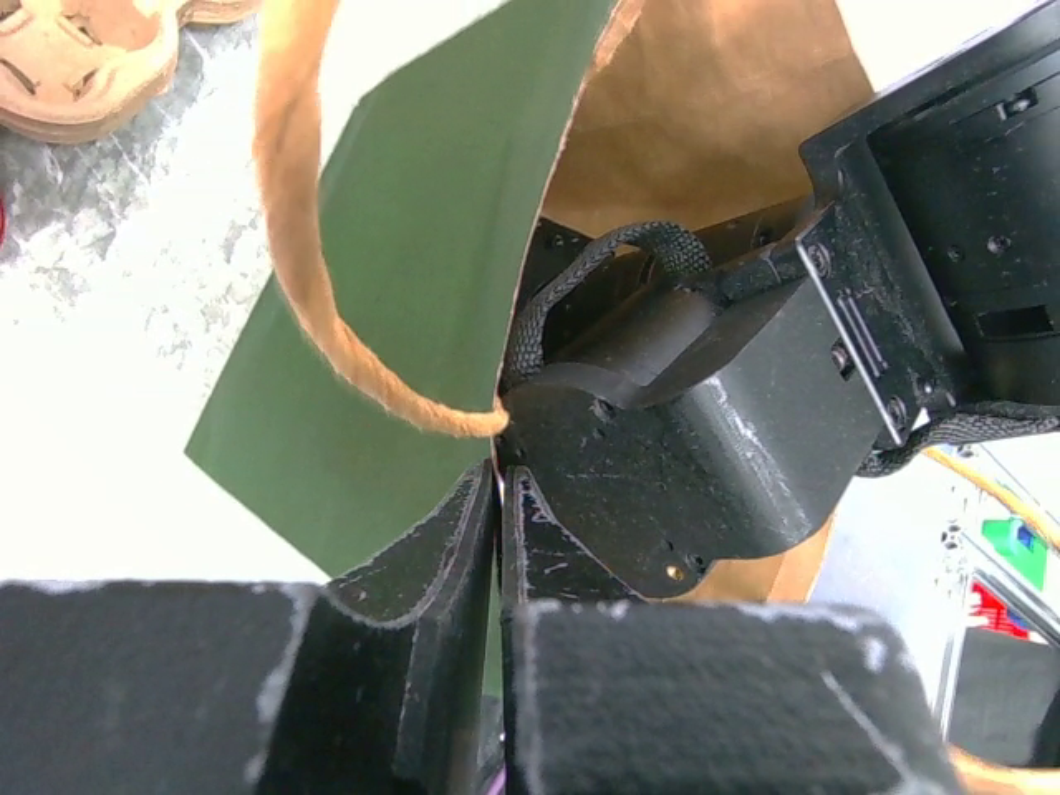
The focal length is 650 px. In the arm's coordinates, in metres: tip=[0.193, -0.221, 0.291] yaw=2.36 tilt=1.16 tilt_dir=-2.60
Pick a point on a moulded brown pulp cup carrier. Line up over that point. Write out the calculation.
Moulded brown pulp cup carrier: at (83, 62)
Going straight down, the gripper lands at: (502, 478)
Error right in the image ≈ -0.133 m
Error up in the image ≈ 0.235 m
Image right, in the arm's axes = (cos(yaw), sin(yaw)) = (cos(2.36), sin(2.36)) = (-0.710, 0.704)
Image up, in the arm's axes = (-sin(yaw), cos(yaw)) = (-0.704, -0.710)
Move = error right × image right + error up × image up = -0.133 × (-0.710, 0.704) + 0.235 × (-0.704, -0.710) = (-0.071, -0.260) m
Target = tip + move = (0.193, -0.221) + (-0.071, -0.260) = (0.122, -0.481) m
Distance to move = √((-0.071)² + (-0.260)²) = 0.270 m
Lined up before the move (within 0.02 m)? 0.270 ≥ 0.02, so no
